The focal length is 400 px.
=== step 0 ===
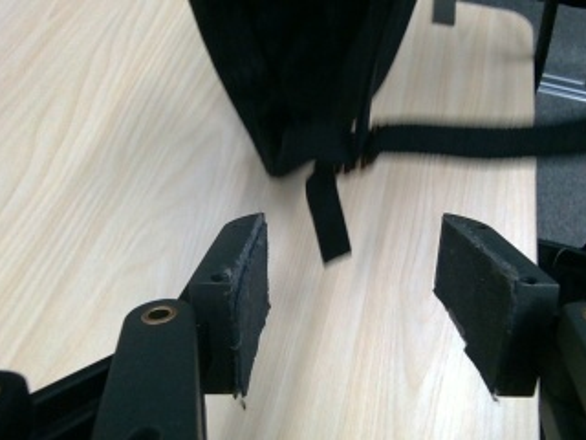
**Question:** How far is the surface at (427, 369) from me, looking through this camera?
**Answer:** 0.221 m.

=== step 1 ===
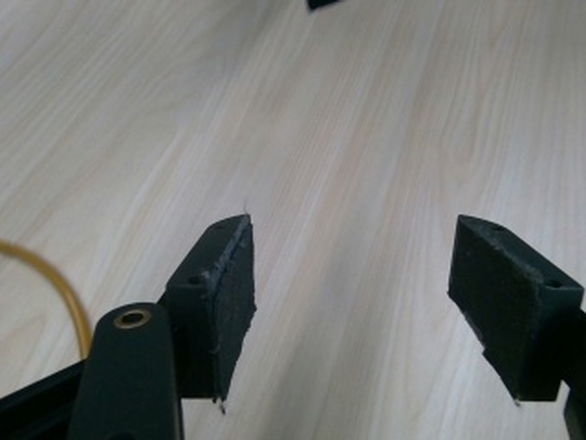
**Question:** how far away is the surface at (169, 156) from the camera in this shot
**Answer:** 0.224 m.

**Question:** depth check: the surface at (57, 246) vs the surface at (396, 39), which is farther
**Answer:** The surface at (396, 39).

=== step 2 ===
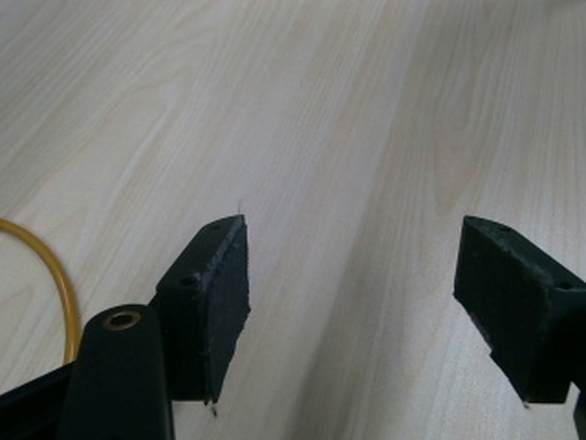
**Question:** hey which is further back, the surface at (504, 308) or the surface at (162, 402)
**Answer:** The surface at (504, 308).

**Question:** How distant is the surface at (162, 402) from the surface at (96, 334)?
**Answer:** 0.021 m.

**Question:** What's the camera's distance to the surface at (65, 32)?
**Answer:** 0.265 m.

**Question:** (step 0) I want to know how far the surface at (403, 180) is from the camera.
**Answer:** 0.282 m.

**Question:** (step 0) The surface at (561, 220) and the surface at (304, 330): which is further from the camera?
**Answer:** The surface at (561, 220).

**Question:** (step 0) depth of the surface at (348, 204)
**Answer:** 0.273 m.

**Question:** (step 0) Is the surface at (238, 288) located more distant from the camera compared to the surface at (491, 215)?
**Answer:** Nope.

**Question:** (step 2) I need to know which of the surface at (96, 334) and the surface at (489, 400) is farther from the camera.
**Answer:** The surface at (489, 400).

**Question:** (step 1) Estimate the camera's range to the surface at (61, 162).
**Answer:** 0.224 m.

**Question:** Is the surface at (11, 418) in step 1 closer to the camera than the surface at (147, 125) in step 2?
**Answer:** Yep.

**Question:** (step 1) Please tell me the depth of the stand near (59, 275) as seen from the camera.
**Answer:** 0.192 m.

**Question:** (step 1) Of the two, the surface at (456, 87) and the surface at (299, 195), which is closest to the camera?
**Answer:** The surface at (299, 195).

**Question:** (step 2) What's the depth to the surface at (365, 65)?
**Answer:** 0.238 m.

